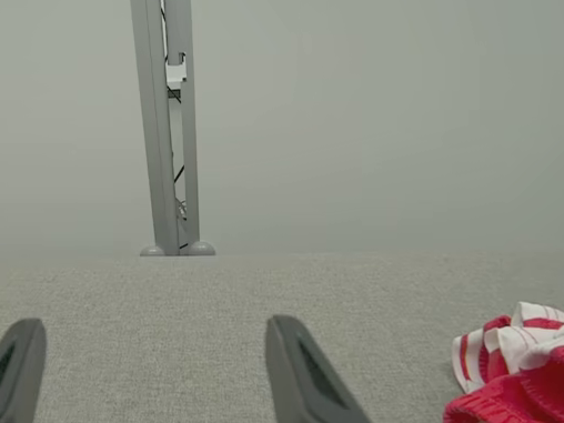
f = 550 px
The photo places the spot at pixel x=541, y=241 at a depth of 85.1 centimeters.
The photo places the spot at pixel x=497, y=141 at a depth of 79.0 centimeters.
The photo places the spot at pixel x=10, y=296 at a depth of 40.1 centimeters.
